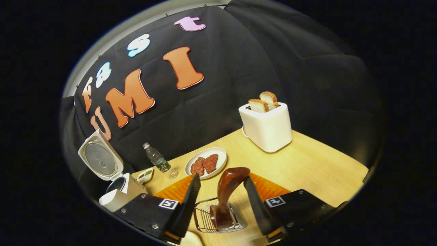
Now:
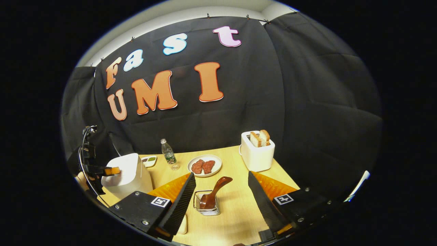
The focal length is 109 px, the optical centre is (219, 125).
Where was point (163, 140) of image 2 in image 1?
[146, 145]
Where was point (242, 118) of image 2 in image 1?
[233, 94]
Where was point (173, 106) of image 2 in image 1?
[151, 104]
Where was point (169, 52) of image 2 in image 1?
[134, 54]
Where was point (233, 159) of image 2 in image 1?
[240, 144]
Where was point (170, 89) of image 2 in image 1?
[143, 88]
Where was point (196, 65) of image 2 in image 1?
[164, 55]
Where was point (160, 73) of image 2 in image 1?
[129, 76]
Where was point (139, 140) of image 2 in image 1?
[133, 156]
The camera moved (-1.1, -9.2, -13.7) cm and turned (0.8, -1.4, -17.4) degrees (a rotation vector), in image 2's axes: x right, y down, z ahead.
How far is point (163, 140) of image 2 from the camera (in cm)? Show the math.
Match in image 1: (146, 145)
Lens distortion: too large to triangulate
Depth ≈ 53.0 cm
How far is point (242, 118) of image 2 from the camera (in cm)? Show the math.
Match in image 1: (233, 94)
Lens distortion: too large to triangulate
Depth ≈ 76.2 cm
